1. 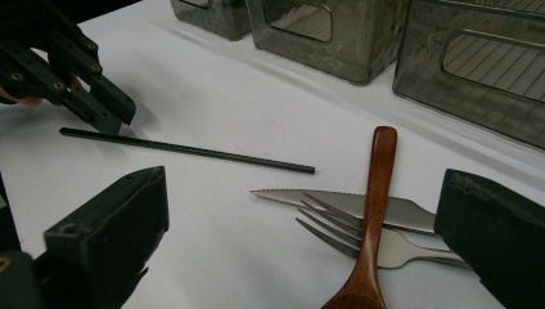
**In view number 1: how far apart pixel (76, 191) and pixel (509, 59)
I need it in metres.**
Close to 0.371 metres.

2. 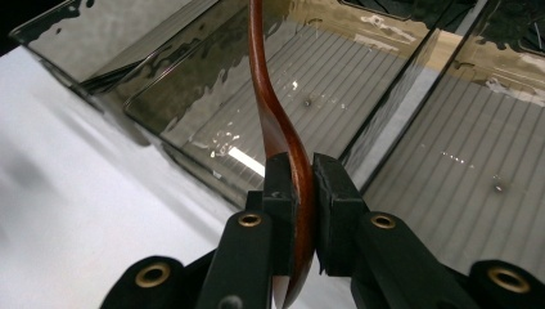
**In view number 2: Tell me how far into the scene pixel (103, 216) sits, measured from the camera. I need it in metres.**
About 0.241 metres from the camera.

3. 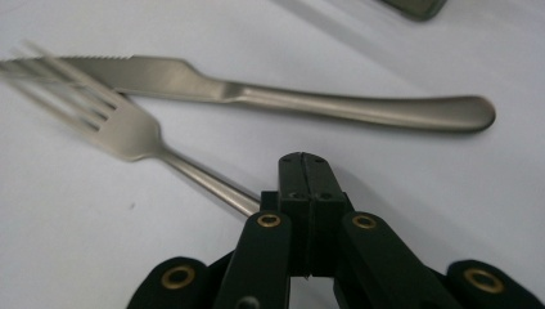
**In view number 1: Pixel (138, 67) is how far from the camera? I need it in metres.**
0.335 metres.

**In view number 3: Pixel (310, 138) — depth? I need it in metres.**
Estimated at 0.117 metres.

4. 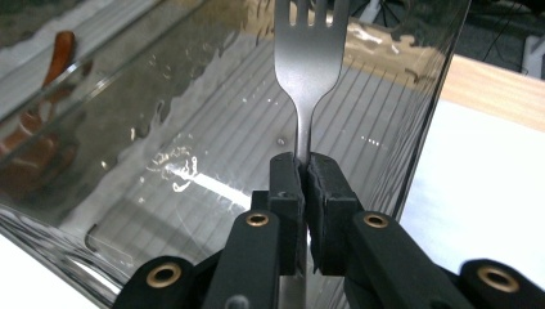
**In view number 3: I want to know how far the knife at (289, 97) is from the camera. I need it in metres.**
About 0.120 metres.

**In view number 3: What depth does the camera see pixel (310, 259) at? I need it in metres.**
Maybe 0.076 metres.

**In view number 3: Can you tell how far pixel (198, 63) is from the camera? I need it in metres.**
0.129 metres.

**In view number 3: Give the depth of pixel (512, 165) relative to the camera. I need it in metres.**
The depth is 0.108 metres.

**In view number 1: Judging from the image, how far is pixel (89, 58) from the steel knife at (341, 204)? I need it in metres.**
It comes to 0.229 metres.

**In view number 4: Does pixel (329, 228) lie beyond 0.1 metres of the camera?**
nope

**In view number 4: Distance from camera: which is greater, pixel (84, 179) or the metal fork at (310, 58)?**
Pixel (84, 179), by depth.

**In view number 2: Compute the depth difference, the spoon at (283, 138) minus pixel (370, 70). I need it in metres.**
I'd say -0.187 metres.

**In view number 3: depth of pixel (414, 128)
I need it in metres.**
Roughly 0.115 metres.

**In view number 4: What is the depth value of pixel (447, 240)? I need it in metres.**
The camera is 0.175 metres from pixel (447, 240).

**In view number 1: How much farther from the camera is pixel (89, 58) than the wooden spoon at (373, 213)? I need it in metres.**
0.075 metres more distance.

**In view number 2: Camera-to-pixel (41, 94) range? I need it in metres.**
About 0.335 metres from the camera.

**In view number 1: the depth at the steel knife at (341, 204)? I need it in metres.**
Roughly 0.166 metres.

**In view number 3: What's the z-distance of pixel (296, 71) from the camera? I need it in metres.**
Its depth is about 0.125 metres.

